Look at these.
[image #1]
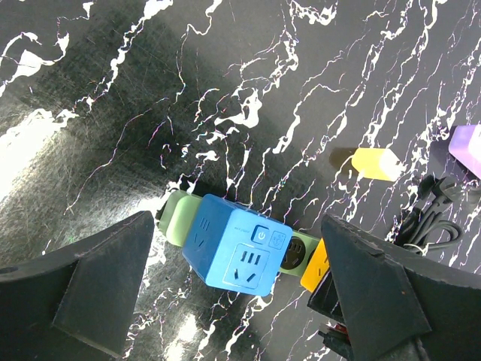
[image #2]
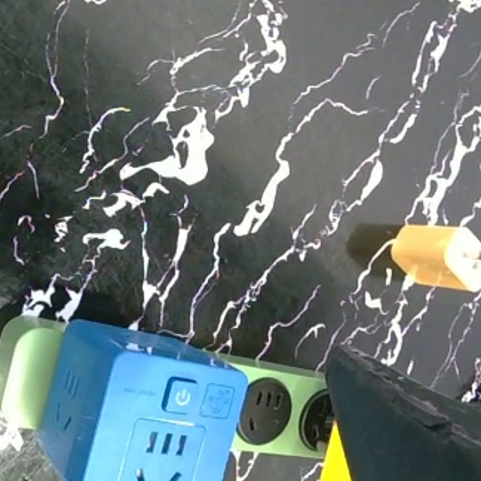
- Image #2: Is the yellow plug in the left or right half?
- Right
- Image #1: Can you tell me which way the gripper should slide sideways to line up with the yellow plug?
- Right
